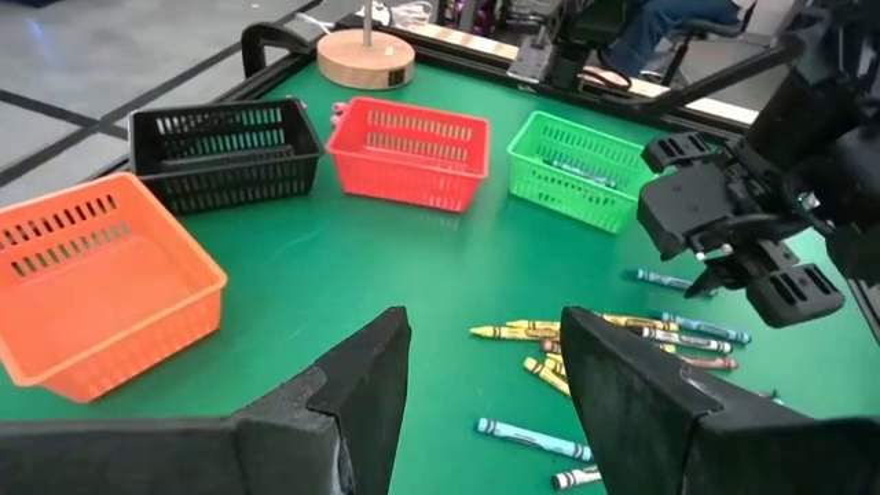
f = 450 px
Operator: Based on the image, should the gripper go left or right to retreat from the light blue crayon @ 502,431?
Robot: Left
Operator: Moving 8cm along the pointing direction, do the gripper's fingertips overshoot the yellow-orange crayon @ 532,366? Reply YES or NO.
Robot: NO
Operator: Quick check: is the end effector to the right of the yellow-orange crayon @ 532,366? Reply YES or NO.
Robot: NO
